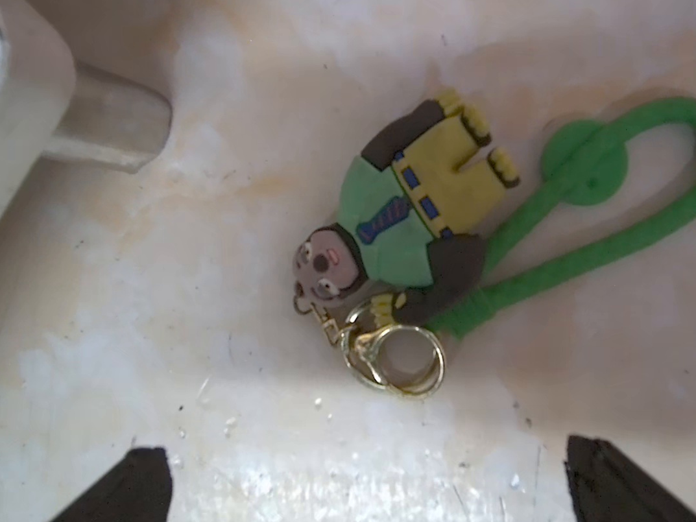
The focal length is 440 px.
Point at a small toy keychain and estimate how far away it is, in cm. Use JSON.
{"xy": [402, 242], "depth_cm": 11.3}
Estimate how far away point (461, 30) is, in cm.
12.9
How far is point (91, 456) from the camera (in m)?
0.151
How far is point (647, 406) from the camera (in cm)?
12.2
